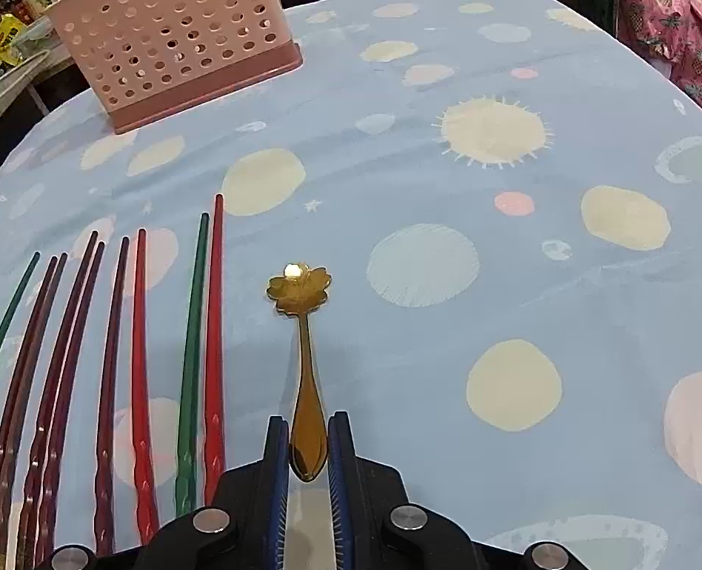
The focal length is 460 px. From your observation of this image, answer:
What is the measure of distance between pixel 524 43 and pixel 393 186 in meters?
0.205

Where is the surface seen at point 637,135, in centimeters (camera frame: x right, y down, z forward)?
(17.3, -9.1, 22.6)

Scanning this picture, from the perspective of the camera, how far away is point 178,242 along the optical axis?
0.245 meters

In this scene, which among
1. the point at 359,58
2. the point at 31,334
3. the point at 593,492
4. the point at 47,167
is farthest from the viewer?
the point at 47,167

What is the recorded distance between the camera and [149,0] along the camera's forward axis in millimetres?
286

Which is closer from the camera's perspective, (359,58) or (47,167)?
(359,58)

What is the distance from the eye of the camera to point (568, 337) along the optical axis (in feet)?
0.534

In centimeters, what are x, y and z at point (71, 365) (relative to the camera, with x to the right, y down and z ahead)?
(-14.6, 4.0, 20.6)

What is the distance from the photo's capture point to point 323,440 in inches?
6.16

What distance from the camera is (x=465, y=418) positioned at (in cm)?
15.3

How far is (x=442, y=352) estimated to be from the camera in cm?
17.1

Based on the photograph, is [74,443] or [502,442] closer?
[502,442]

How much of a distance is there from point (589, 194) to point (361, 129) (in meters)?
0.140

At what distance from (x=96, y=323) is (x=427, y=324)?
0.174 meters

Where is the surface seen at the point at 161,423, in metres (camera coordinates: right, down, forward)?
(-0.080, 0.058, 0.176)

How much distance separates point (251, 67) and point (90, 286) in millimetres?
228

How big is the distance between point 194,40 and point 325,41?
0.124 meters

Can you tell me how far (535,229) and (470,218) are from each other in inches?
1.24

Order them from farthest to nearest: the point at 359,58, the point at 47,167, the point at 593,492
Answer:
1. the point at 47,167
2. the point at 359,58
3. the point at 593,492

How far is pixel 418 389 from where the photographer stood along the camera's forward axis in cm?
16.4

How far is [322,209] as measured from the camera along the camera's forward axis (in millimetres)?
235

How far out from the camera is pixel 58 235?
0.948ft

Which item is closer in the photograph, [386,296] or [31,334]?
[386,296]
